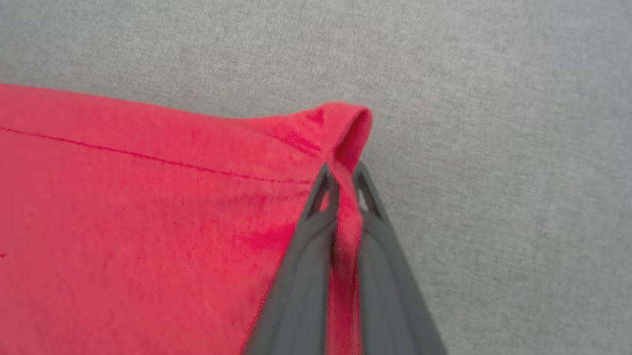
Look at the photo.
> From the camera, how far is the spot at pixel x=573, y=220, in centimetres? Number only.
16.6
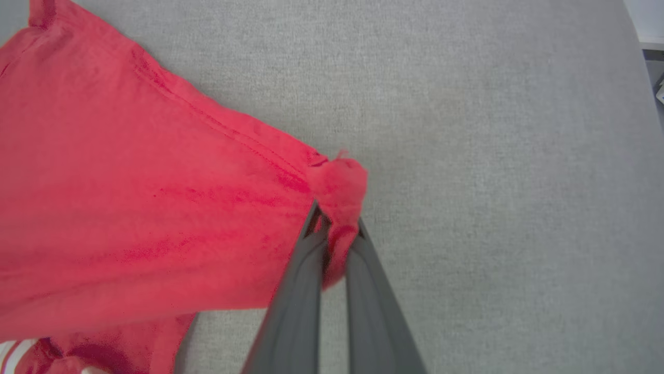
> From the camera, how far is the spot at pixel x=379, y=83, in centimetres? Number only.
18.1
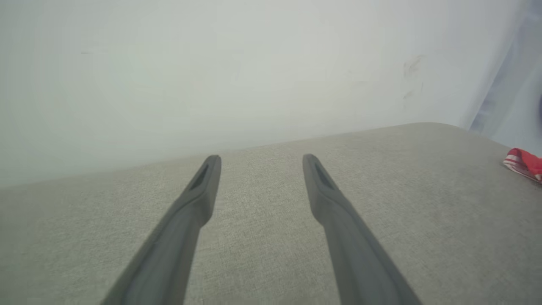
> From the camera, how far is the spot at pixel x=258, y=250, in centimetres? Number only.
19.6
